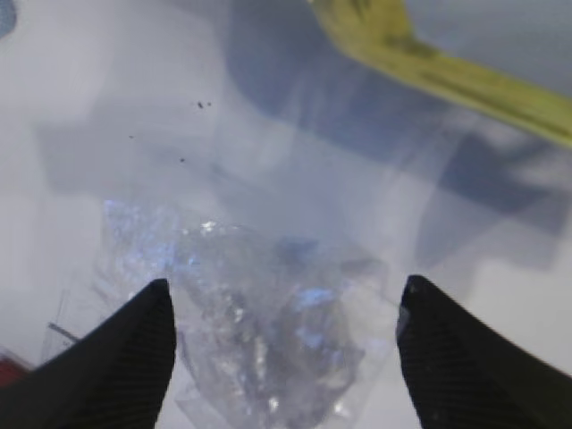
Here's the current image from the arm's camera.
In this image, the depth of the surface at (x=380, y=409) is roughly 16.1 centimeters.
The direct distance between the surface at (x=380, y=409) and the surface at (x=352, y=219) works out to 7.8 centimeters.
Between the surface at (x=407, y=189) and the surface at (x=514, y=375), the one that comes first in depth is the surface at (x=514, y=375).
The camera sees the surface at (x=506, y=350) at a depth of 8.1 centimeters.
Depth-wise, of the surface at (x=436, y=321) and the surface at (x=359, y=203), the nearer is the surface at (x=436, y=321).
